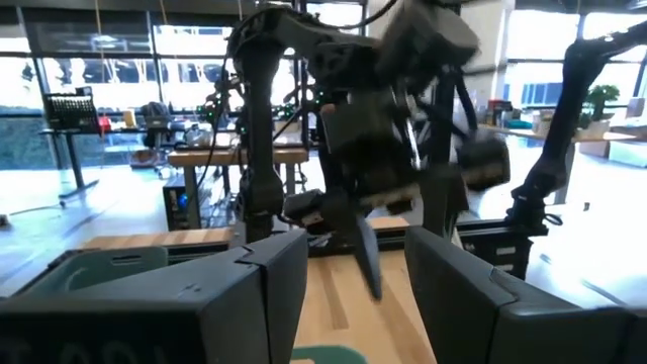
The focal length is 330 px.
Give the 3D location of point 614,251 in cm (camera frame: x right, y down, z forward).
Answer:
(227.0, 52.3, 255.8)

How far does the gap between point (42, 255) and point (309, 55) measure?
2.976 metres

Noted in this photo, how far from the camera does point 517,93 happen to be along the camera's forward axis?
4.322 m

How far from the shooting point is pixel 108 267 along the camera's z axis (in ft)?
1.729

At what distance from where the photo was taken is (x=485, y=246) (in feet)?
2.366

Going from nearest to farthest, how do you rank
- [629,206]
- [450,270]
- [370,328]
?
[450,270] → [370,328] → [629,206]

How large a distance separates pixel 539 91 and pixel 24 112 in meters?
6.455

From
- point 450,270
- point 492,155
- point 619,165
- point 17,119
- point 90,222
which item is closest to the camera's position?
point 450,270

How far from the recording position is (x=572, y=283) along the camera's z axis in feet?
6.968

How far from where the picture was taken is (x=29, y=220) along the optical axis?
303.0 centimetres

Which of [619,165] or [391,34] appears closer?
[391,34]

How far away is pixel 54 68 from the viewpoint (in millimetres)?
3750

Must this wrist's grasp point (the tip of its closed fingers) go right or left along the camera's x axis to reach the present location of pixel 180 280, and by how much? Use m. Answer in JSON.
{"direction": "left", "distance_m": 0.035}

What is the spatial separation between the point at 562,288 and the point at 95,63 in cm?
504.1

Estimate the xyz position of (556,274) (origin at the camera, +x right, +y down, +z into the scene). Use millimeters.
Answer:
(1586, 618, 2237)

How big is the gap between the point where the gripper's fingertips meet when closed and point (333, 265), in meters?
0.542

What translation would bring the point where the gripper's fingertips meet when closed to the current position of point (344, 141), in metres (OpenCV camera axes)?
(0.003, -0.051, 0.132)

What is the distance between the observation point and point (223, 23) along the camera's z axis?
157.56 inches

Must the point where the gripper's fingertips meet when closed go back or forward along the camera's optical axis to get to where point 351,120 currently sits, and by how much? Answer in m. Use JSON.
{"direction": "forward", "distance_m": 0.129}

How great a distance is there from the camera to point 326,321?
0.478m

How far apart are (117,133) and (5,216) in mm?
1309

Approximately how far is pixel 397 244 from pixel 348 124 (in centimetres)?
50.5

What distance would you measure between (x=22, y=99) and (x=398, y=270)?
4.972m

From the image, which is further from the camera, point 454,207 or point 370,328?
point 370,328

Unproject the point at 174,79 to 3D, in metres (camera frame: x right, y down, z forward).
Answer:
(-1.876, -1.300, 3.997)

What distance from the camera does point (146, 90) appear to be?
156.76 inches
